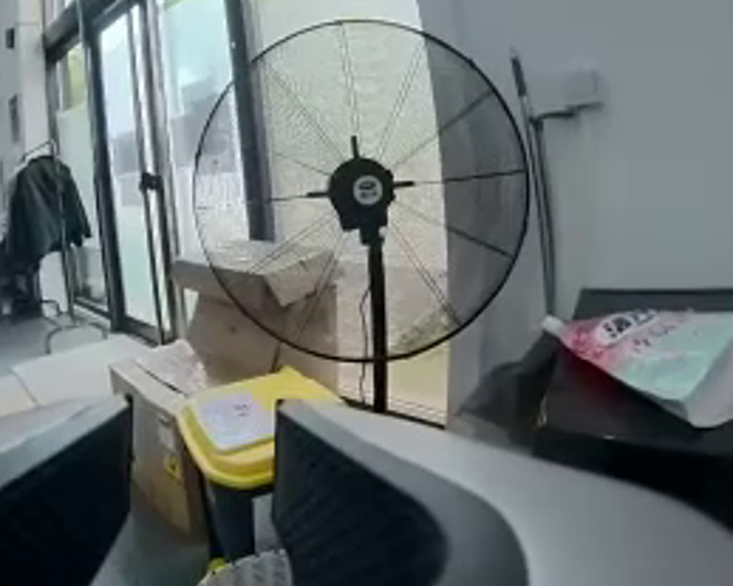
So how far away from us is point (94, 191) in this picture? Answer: Approximately 268.5 cm.
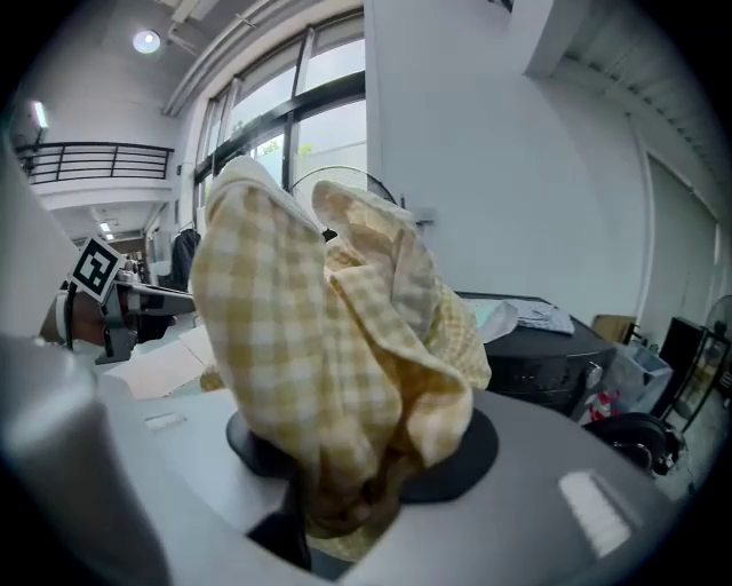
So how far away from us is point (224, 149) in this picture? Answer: Approximately 173.9 cm.
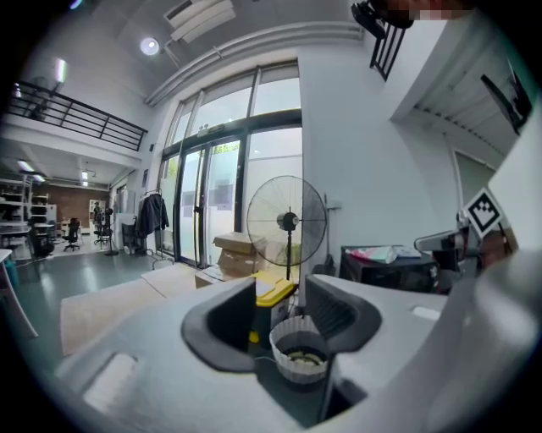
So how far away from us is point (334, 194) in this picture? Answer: Approximately 130.3 cm.
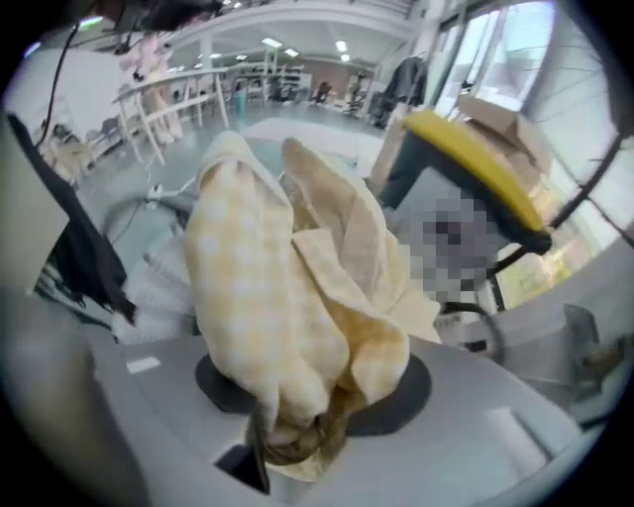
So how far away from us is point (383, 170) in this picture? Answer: Approximately 69.3 cm.
